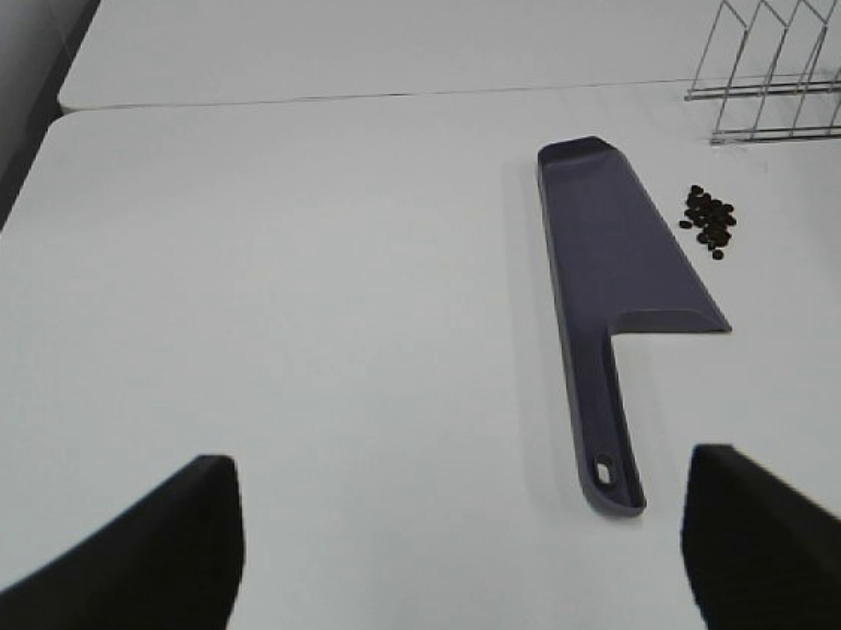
[request] What's the horizontal direction, as seen in this image, that the coffee bean should be moved to line up with the gripper?
[1] right [2] left
[reply] 2
[request] Looking at this shot, are the fingertips on the right side of the purple-grey dustpan?
[1] No [2] Yes
[reply] 1
